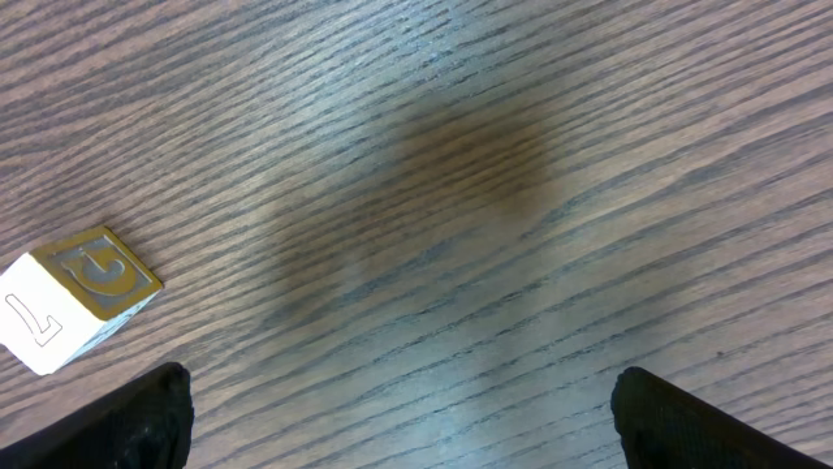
How much does the wrist need to advance for the fingertips to be even with the tan-and-white letter cube? No need to be exact. Say it as you would aloud. Answer: Three centimetres
Left/right offset of the tan-and-white letter cube with respect to the end effector? No need to be exact. Say it as you would aloud. Answer: Ten centimetres left
